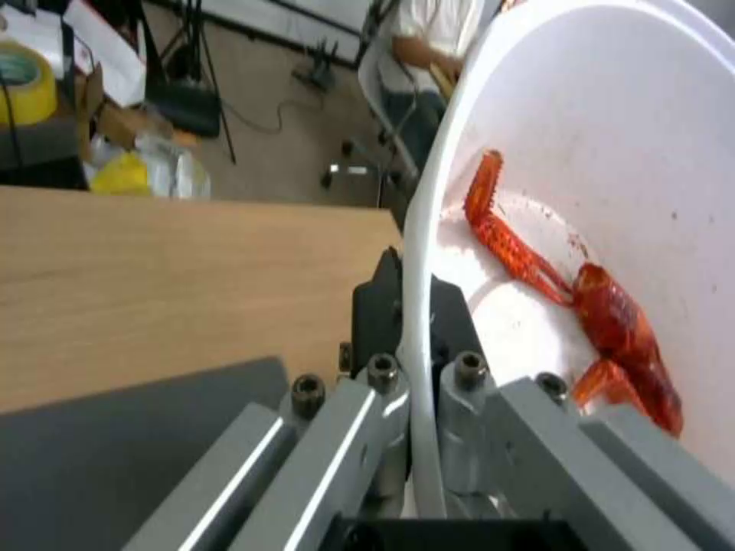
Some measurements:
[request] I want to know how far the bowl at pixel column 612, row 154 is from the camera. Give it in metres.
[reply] 0.215 metres.
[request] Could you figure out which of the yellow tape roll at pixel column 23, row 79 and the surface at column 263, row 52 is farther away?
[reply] The surface at column 263, row 52.
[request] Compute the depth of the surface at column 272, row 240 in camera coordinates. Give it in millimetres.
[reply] 640 millimetres.
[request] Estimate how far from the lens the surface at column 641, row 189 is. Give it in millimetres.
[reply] 218 millimetres.
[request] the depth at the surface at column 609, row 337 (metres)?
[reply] 0.204 metres.
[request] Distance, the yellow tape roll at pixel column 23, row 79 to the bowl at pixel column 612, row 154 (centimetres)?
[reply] 97.7 centimetres.
